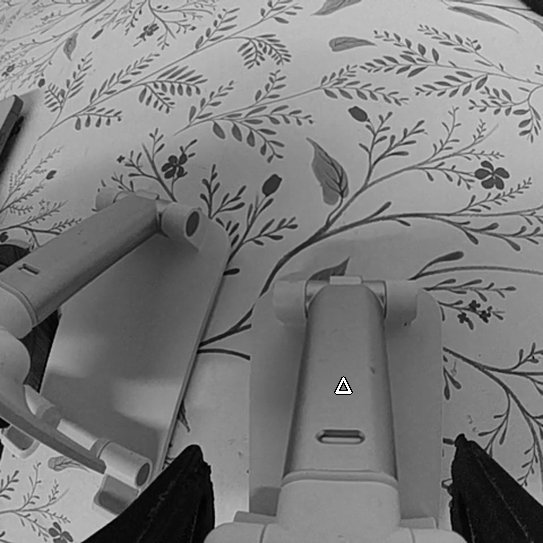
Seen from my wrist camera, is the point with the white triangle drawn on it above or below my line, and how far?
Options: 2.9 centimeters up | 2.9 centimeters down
2.9 centimeters up
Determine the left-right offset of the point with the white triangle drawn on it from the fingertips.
0.2 centimeters right.
